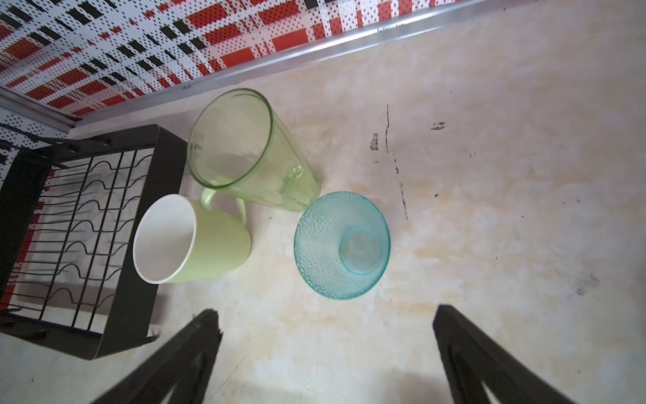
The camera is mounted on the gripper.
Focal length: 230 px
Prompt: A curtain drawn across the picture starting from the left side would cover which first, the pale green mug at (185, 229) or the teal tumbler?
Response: the pale green mug

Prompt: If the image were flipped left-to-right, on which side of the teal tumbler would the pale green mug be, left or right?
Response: right

